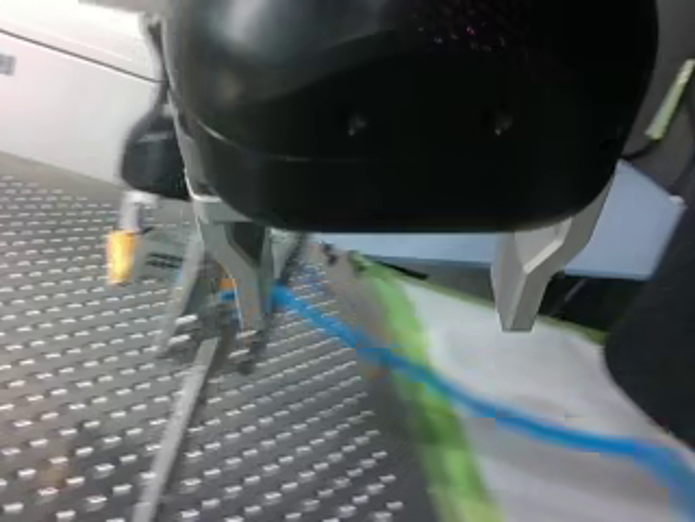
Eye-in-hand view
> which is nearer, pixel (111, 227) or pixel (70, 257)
pixel (70, 257)
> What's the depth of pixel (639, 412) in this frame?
~657 millimetres
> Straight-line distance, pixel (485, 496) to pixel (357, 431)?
~84 millimetres
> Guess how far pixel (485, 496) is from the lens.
~387 millimetres
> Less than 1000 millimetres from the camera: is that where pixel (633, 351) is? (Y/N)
Y
